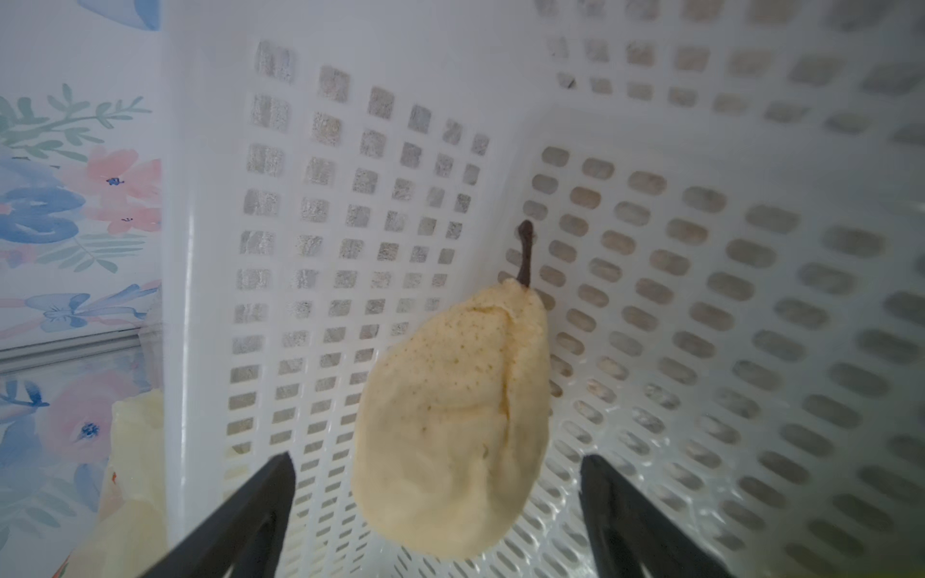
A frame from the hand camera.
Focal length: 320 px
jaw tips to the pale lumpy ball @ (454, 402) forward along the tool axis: 9 millimetres
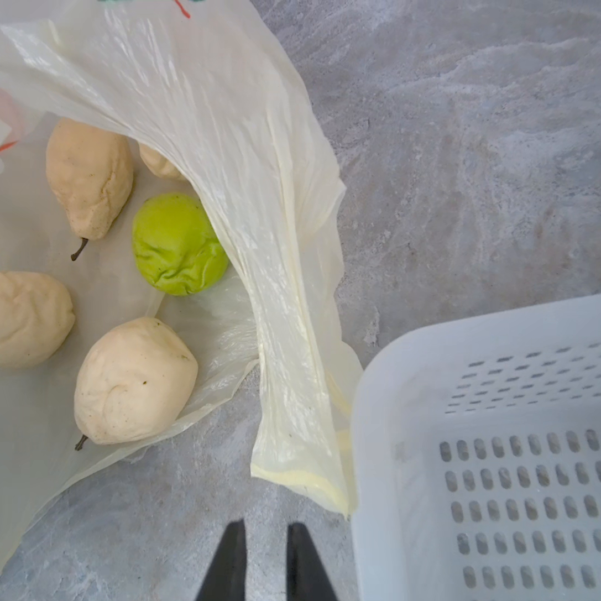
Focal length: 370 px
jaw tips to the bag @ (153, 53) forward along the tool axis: 116 millimetres
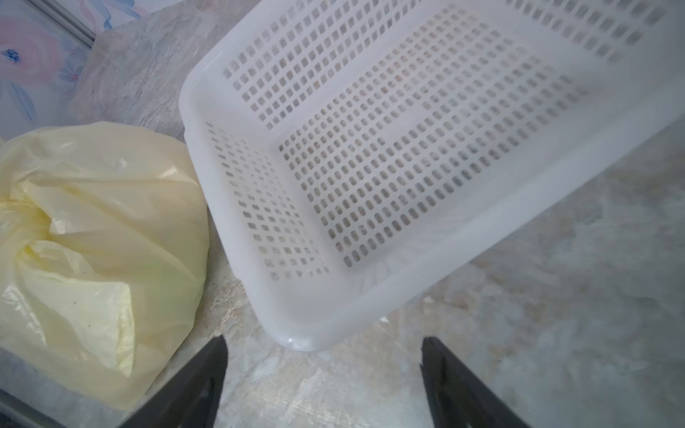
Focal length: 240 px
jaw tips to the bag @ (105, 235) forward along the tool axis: 106 millimetres
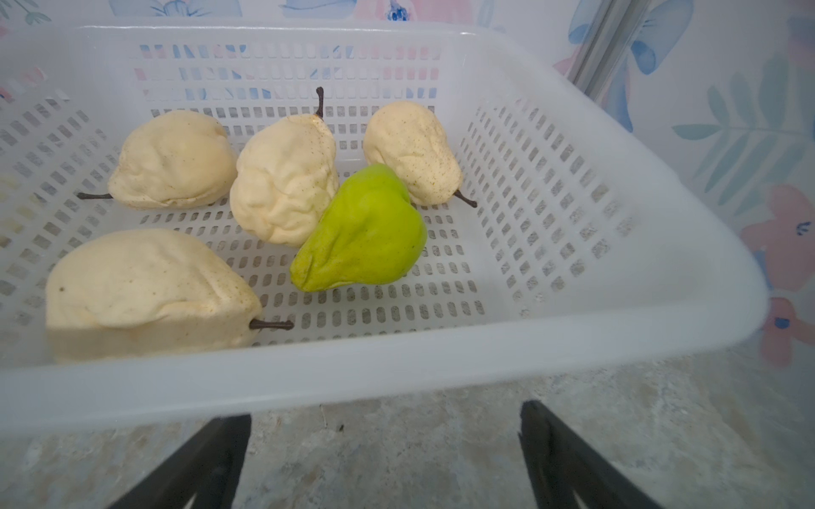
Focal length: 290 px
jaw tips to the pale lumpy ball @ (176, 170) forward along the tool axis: 144 millimetres
